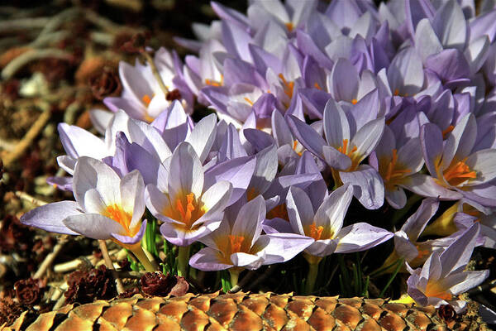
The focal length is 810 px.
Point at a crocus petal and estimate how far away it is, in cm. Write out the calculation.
Position in the image: (52, 217)
Endpoints: (21, 221), (82, 213)
Size in pixels = sqrt((82 - 21)**2 + (221 - 213)**2) = 62 px
Real size ~ 2.5 cm
Distance = focal length * real size / size in pixels = 810 * 2.5 / 62 = 32.7 cm
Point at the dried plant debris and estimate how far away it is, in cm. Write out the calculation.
Position in the image: (90, 285)
Endpoints: (64, 294), (113, 280)
Size in pixels = sqrt((113 - 64)**2 + (294 - 280)**2) = 51 px
Real size ~ 2.1 cm
Distance = focal length * real size / size in pixels = 810 * 2.1 / 51 = 33.4 cm
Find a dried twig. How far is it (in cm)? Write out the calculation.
Position in the image: (111, 266)
Endpoints: (99, 240), (121, 292)
Size in pixels = sqrt((121 - 99)**2 + (292 - 240)**2) = 56 px
Real size ~ 2.5 cm
Distance = focal length * real size / size in pixels = 810 * 2.5 / 56 = 36.2 cm
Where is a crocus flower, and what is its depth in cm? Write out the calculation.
Position in the image: (98, 208)
Endpoints: (24, 214), (143, 211)
Size in pixels = sqrt((143 - 24)**2 + (214 - 211)**2) = 119 px
Real size ~ 4.7 cm
Distance = focal length * real size / size in pixels = 810 * 4.7 / 119 = 32.0 cm
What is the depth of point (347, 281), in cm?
34.5
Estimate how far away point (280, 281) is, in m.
0.360
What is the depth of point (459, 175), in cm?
35.3
